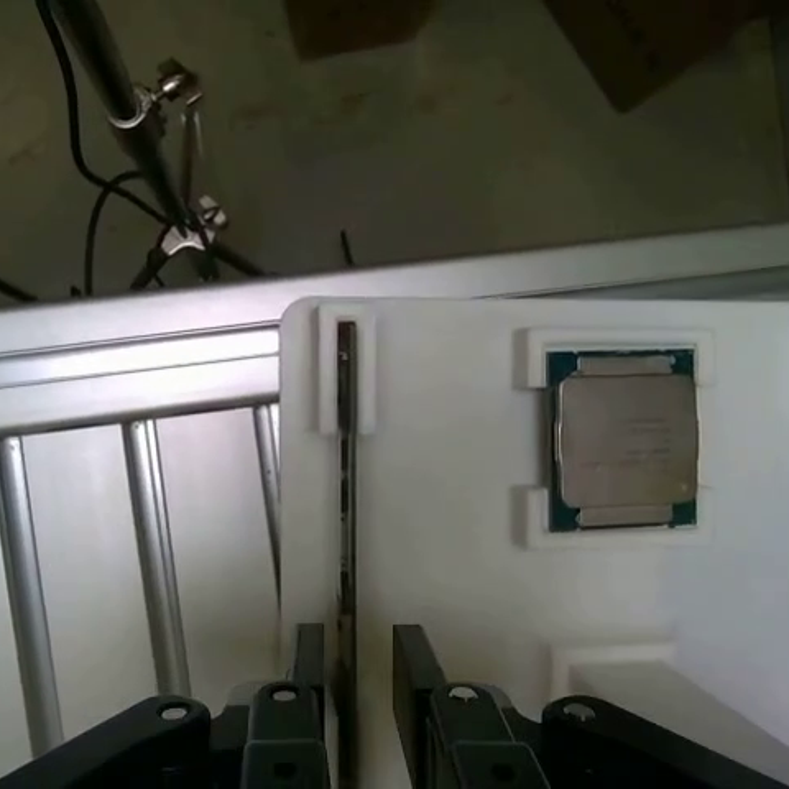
Question: What would you say the width of the square processor chip at column 622, row 406 is?
A. 43 mm
B. 9 mm
C. 4 mm
D. 20 mm
Answer: A

Question: Quick check: how far is the square processor chip at column 622, row 406 from the metal stand at column 133, row 106?
A. 171 mm
B. 305 mm
Answer: B

Question: Could you figure out which of the metal stand at column 133, row 106 and the square processor chip at column 622, row 406 is farther away?
A. the square processor chip
B. the metal stand
Answer: B

